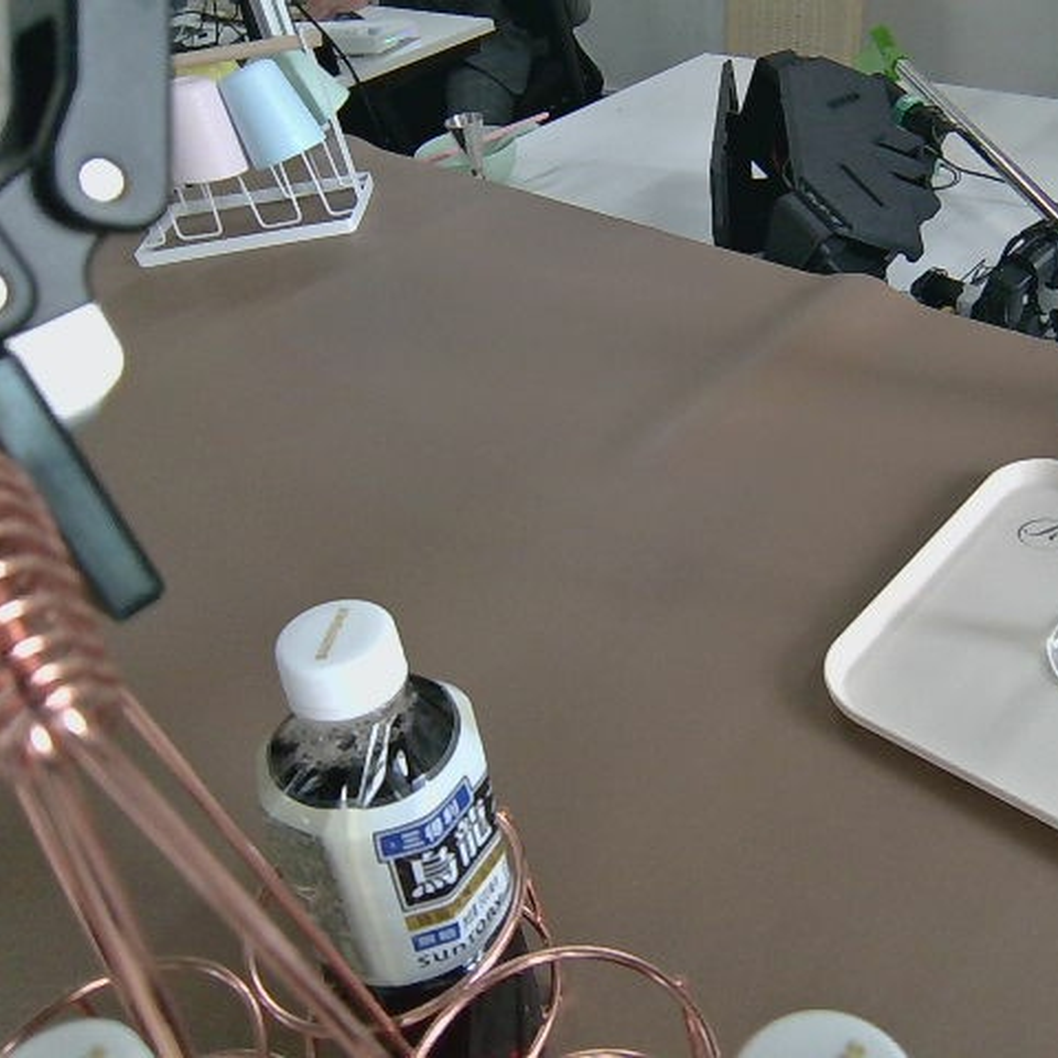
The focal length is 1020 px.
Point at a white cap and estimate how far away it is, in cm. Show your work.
Position in the image: (342, 662)
Opposite edges: (280, 680), (399, 640)
Span in the image = sqrt((399 - 280)^2 + (680 - 640)^2) = 126 px
True span: about 3.1 cm
Distance from the camera = focal length * true span / span in the image = 1020 * 3.1 / 126 = 25.1 cm
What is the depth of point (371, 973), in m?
0.294
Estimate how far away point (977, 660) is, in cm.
49.8
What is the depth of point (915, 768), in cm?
45.8
